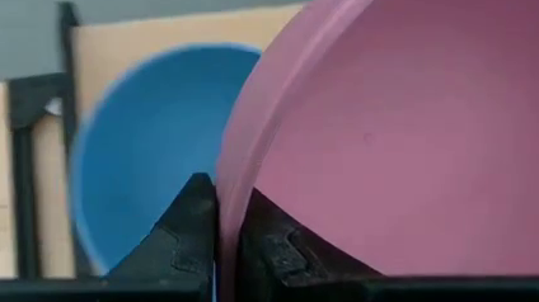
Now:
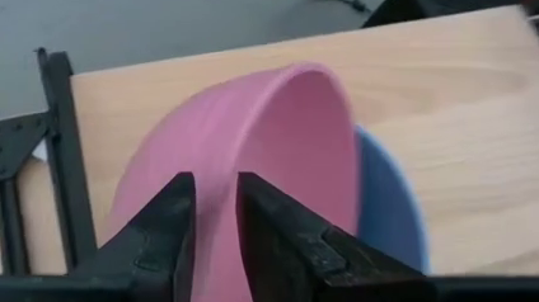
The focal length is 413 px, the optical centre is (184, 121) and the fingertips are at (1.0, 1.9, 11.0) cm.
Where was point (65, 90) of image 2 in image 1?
[68, 40]
